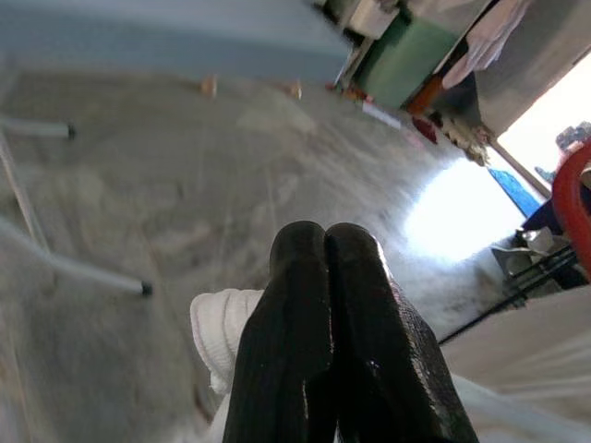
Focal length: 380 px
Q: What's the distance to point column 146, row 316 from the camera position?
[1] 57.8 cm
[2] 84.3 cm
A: 2
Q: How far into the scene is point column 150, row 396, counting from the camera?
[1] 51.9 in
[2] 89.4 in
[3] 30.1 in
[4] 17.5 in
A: 3
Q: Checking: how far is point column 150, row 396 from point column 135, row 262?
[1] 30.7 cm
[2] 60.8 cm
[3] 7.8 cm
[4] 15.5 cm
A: 1
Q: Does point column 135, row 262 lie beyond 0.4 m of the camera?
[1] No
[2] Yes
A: 2
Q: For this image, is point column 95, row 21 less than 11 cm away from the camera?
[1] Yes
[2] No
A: 2
